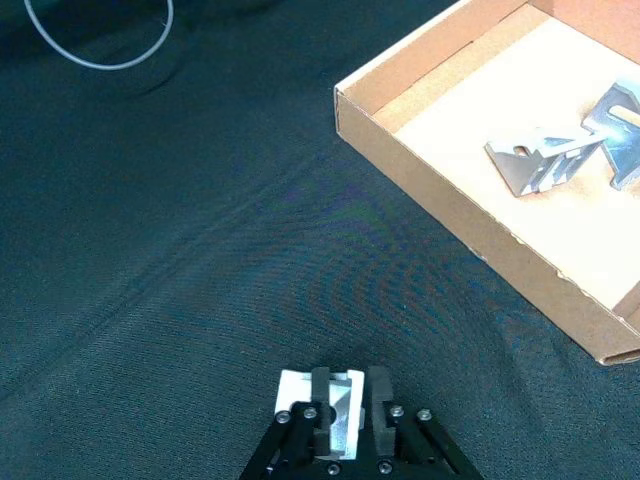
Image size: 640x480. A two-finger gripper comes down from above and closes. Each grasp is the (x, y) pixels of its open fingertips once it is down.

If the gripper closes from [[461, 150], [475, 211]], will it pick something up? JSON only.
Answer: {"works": false, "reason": "misses"}

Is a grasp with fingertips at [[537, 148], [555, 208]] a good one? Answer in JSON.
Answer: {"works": true}

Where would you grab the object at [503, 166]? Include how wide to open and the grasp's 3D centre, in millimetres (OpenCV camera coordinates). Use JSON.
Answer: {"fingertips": [[489, 162], [588, 181]], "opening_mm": 55, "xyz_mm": [125, -40, 224]}

